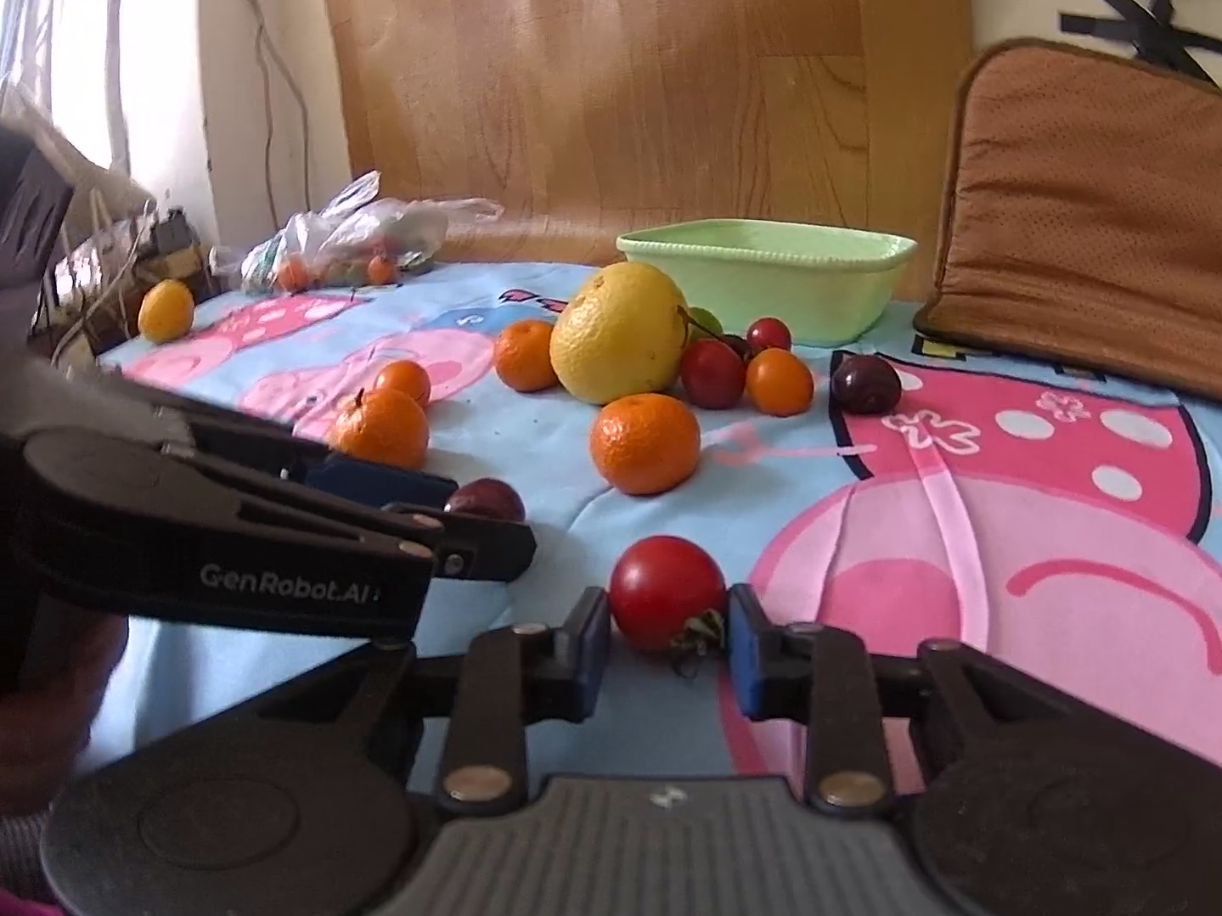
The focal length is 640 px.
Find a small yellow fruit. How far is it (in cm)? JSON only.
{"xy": [167, 307], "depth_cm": 47.8}
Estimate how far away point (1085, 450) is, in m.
0.23
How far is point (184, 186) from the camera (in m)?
0.70
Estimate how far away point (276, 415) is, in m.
0.30
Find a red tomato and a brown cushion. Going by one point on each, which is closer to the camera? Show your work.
Red tomato: at (662, 583), depth ~ 13.8 cm
Brown cushion: at (1134, 219), depth ~ 36.7 cm
Depths: 13.8 < 36.7
Closer: red tomato
